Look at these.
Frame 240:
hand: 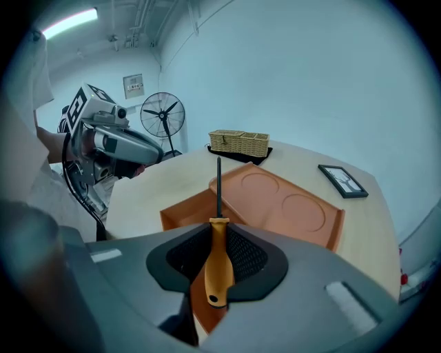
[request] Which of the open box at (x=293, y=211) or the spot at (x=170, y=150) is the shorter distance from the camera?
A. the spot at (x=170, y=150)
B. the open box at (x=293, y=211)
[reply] B
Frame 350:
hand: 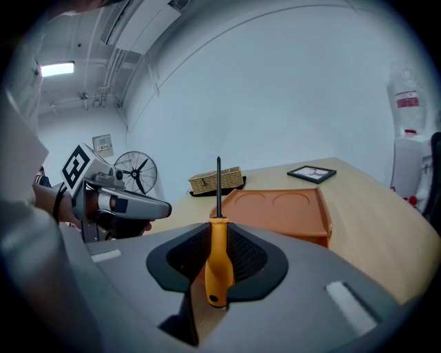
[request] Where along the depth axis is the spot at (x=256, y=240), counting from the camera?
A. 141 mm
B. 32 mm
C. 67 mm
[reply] C
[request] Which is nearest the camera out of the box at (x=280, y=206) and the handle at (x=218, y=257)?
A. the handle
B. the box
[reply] A
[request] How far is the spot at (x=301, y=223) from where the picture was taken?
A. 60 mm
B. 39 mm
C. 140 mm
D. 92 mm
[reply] C
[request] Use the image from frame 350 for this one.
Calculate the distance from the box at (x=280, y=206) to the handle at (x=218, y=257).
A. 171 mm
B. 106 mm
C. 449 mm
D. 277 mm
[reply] A
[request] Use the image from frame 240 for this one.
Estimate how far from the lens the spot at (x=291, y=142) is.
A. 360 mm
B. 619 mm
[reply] B
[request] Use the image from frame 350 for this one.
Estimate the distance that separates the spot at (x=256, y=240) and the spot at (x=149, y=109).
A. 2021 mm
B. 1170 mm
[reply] A
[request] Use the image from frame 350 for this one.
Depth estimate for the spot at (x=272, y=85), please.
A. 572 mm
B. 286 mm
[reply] A
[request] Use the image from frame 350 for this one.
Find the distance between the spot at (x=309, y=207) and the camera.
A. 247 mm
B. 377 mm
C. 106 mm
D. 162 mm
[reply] D
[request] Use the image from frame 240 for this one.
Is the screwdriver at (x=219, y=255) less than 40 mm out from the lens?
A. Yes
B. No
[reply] B
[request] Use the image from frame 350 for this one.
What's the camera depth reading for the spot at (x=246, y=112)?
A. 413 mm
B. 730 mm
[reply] B
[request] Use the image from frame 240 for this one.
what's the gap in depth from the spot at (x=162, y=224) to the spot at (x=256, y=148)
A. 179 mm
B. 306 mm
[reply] B
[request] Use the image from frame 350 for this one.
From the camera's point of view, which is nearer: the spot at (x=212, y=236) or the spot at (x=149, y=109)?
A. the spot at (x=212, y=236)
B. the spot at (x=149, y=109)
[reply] A
